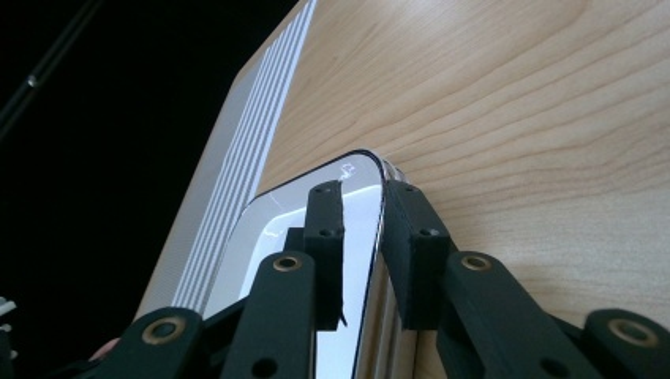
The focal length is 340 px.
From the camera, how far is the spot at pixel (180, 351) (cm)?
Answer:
5.1 cm or so.
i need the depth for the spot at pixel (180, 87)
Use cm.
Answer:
I'd say 100.6 cm.
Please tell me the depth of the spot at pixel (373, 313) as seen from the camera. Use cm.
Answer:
I'd say 8.6 cm.
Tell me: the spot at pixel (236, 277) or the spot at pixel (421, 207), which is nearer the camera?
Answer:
the spot at pixel (421, 207)
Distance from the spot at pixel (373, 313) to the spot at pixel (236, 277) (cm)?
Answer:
Estimated: 15.6 cm.
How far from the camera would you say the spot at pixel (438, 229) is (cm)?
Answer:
7.4 cm or so.
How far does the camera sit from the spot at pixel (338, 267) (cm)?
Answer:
Approximately 7.5 cm.
